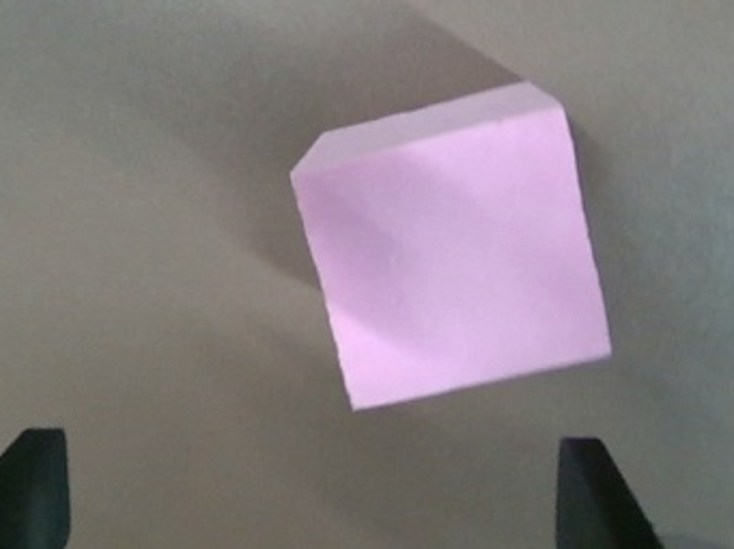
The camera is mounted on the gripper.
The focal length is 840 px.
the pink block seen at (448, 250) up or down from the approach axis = up
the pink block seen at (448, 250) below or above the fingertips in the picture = above
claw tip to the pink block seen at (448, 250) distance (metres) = 0.06
